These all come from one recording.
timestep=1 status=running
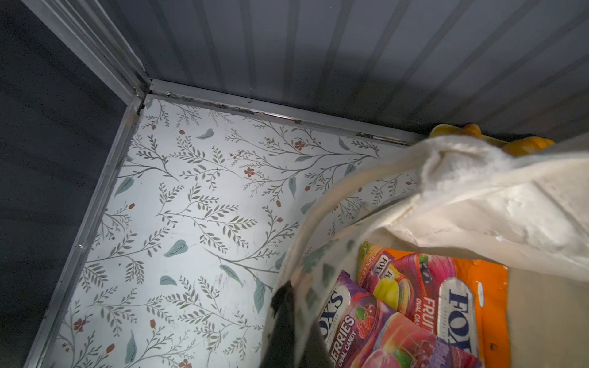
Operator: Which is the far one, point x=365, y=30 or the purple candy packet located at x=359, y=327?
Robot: Farther: point x=365, y=30
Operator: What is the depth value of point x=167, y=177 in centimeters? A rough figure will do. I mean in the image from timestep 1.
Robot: Somewhere near 31 centimeters.
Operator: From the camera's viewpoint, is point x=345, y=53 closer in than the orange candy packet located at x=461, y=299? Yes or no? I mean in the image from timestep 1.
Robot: No
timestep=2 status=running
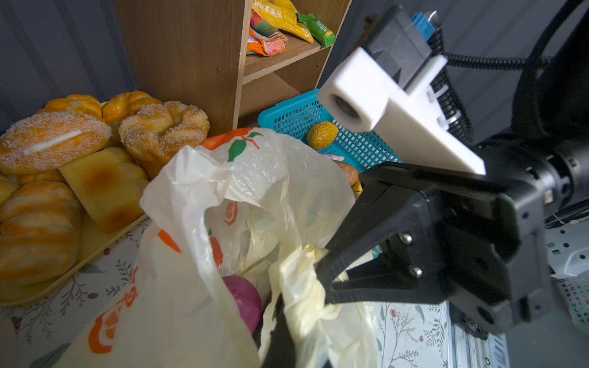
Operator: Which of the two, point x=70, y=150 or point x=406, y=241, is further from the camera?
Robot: Point x=70, y=150 is further.
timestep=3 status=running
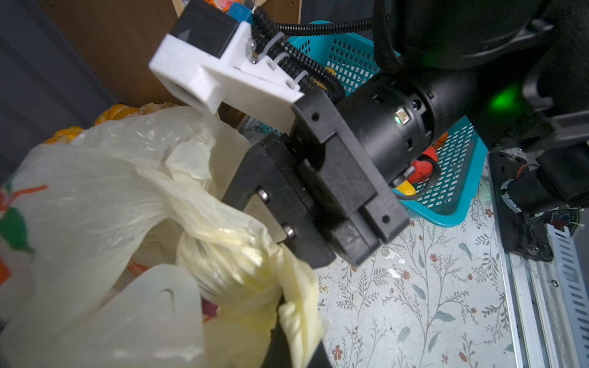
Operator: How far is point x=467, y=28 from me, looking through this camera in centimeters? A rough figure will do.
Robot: About 8 centimeters.
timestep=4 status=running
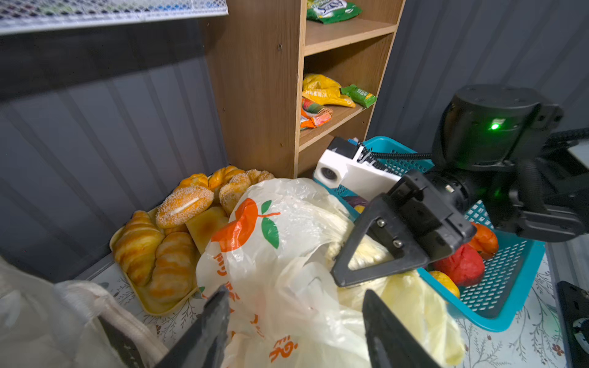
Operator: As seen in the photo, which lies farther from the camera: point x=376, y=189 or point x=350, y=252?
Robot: Point x=376, y=189 is deeper.
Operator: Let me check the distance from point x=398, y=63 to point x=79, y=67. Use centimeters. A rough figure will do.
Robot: Roughly 66 centimeters in a straight line.
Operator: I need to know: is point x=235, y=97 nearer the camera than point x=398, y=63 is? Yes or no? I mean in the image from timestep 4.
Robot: Yes
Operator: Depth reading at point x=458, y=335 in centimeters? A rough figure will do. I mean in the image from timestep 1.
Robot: I'd say 19 centimeters.
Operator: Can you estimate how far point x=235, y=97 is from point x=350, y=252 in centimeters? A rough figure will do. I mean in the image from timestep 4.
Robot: Around 38 centimeters, point to point.
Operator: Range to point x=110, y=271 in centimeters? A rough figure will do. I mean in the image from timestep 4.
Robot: 38 centimeters from the camera.
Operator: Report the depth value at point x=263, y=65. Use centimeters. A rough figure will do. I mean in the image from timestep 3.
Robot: Approximately 13 centimeters.
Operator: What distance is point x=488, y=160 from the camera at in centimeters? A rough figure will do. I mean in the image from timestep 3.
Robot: About 43 centimeters from the camera.
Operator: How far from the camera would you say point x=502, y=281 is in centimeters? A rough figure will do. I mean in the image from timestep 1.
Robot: Depth: 19 centimeters.
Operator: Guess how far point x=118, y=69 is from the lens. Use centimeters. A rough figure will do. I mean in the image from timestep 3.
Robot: I'd estimate 32 centimeters.
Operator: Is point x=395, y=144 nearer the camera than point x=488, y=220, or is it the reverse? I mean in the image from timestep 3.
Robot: Going with point x=395, y=144.
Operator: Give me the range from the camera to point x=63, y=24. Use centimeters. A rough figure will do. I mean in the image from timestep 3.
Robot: About 29 centimeters.
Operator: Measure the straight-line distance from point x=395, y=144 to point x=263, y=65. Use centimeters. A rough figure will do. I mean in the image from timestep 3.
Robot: About 9 centimeters.
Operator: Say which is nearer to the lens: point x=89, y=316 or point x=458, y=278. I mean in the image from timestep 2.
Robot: Going with point x=458, y=278.
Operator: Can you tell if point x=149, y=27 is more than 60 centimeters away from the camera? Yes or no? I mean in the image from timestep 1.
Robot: No
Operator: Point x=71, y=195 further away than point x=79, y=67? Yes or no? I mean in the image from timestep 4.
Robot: Yes
